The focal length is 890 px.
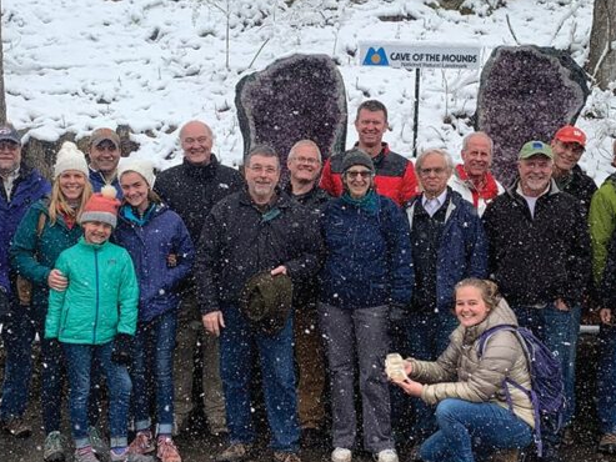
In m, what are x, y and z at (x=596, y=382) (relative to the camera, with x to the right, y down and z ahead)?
(1.87, 0.98, 5.78)

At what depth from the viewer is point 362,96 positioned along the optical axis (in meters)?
10.9

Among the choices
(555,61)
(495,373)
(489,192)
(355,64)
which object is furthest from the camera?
(355,64)

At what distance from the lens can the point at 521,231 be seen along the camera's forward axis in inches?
209

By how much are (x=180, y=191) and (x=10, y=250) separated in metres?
1.11

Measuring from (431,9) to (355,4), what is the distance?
3.46ft

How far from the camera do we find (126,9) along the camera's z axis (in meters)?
13.2

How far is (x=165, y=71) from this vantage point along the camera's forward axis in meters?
11.8

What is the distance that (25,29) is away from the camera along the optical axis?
12.9m

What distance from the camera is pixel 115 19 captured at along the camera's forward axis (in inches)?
513

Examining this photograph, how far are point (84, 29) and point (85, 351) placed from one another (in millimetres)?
8655

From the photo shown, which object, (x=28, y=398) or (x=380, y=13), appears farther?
(x=380, y=13)

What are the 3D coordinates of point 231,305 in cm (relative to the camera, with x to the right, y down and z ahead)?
(-46, 44, 535)

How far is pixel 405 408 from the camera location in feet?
18.9

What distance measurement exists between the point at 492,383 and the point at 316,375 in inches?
57.4

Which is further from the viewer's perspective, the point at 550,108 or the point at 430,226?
the point at 550,108

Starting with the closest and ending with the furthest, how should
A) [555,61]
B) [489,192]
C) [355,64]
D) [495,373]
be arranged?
[495,373] < [489,192] < [555,61] < [355,64]

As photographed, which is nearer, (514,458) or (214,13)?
(514,458)

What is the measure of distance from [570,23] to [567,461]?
798 centimetres

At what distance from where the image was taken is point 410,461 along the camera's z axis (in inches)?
211

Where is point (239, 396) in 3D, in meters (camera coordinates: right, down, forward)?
(-0.41, 0.99, 5.40)

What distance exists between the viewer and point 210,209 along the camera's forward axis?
5739mm

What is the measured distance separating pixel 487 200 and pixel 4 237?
3.07 meters
